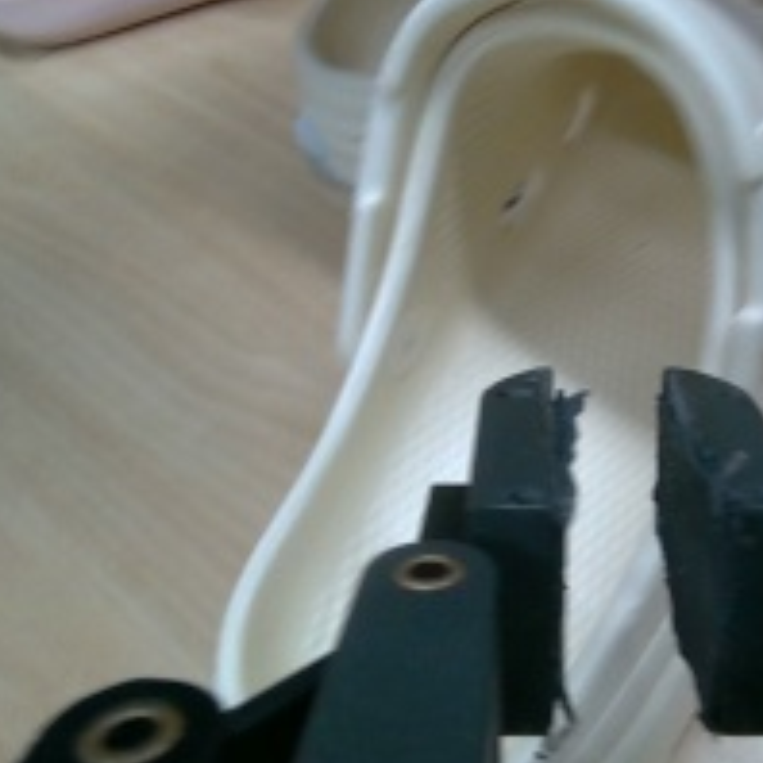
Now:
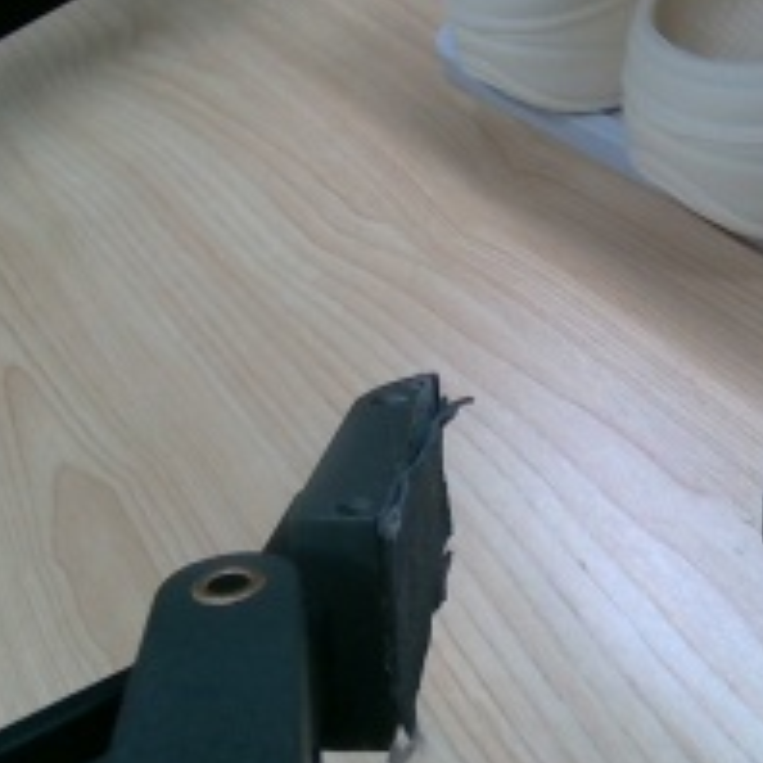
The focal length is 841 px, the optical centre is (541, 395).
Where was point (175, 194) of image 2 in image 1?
[15, 343]
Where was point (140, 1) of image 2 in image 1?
out of view
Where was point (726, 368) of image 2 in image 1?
hidden
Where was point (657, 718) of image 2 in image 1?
out of view
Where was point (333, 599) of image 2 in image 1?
on the gripper
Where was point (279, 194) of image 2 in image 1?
[141, 332]
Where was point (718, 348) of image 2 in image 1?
hidden
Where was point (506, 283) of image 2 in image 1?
hidden
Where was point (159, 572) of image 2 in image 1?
out of view
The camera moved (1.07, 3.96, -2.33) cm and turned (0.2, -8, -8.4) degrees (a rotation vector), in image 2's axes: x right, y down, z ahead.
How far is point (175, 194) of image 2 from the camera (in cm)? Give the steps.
In image 1: (15, 343)
Lens distortion: small
Without the rotation = (15, 343) rotated by (-0.2, 8, 8.4) degrees = (178, 287)
Parallax in y = 287 − 194 = 93 px
Pixels from centre = 287 − 395 = -108 px
Depth = (focal length × move down − pixels from centre × move ahead) / parallax = (841 × 3.96 − (-108) × (-2.33)) / 93 = (3330.36 − 251.64) / 93 = 3078.72 / 93 = 33.1 cm
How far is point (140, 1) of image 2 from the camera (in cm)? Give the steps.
In image 1: out of view, so can't triangulate
Depth by eye ≈ 44.7 cm
